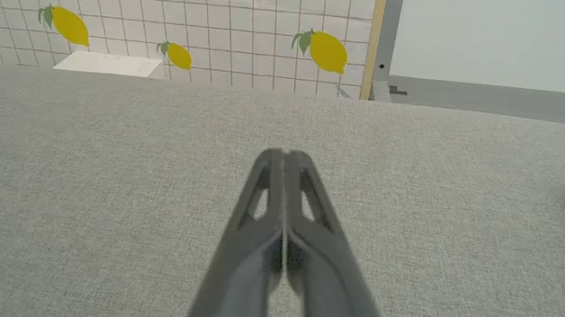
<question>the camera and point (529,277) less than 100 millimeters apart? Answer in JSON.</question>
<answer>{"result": false}</answer>
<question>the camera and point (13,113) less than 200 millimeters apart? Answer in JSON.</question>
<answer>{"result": false}</answer>
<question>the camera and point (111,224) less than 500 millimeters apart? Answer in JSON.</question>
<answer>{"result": true}</answer>
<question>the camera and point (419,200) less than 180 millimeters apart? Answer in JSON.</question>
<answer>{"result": false}</answer>
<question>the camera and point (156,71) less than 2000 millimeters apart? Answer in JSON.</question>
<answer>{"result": true}</answer>
